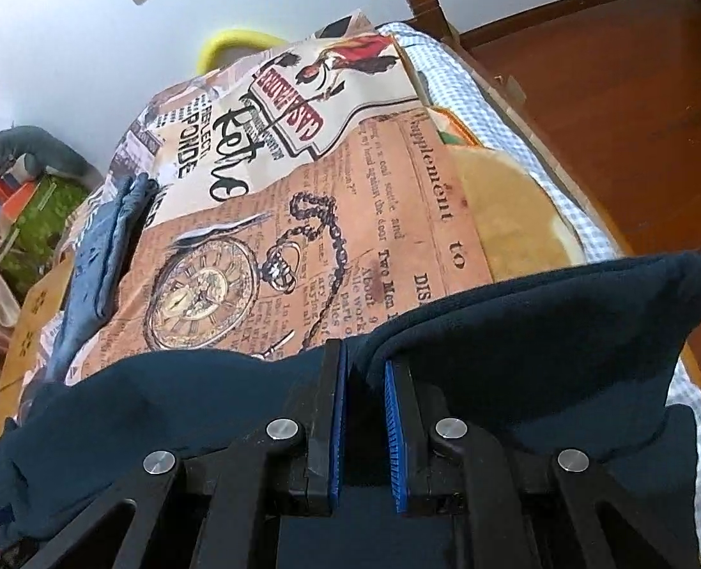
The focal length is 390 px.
1. Can the camera see the dark teal pants right now?
yes
2. Which of these is closer to the viewer: the pocket-watch motif at (x=205, y=294) or the spot at (x=362, y=276)?
spot at (x=362, y=276)
